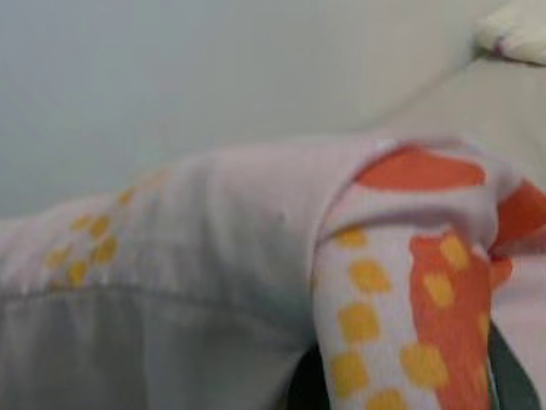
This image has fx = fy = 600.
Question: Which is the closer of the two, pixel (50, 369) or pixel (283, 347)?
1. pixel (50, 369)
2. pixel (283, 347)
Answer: 2

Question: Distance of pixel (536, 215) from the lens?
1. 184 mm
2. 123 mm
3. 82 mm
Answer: 2

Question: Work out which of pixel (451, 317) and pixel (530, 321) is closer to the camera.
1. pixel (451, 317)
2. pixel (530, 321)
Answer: 1

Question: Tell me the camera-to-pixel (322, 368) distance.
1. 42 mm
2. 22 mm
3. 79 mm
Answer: 3

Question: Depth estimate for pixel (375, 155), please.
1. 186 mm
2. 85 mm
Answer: 2

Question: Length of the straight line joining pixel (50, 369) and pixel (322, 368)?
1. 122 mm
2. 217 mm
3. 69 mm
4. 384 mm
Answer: 3

